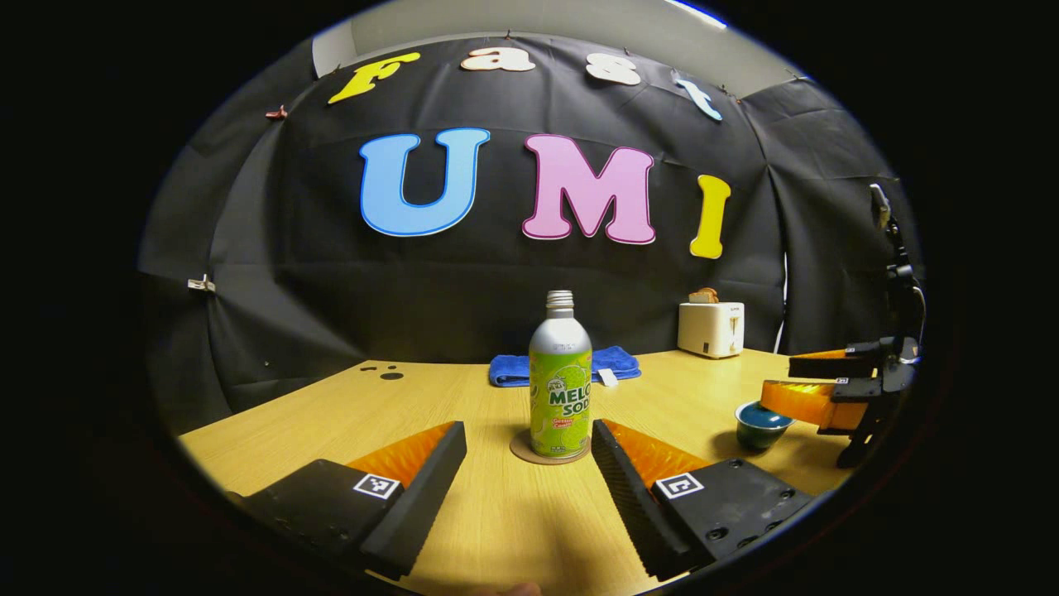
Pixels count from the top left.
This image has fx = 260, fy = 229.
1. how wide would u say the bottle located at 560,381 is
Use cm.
5 centimeters
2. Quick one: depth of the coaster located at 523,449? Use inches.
10 inches
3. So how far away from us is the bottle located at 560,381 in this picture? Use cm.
22 centimeters
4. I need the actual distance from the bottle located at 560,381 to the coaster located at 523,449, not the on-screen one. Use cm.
11 centimeters
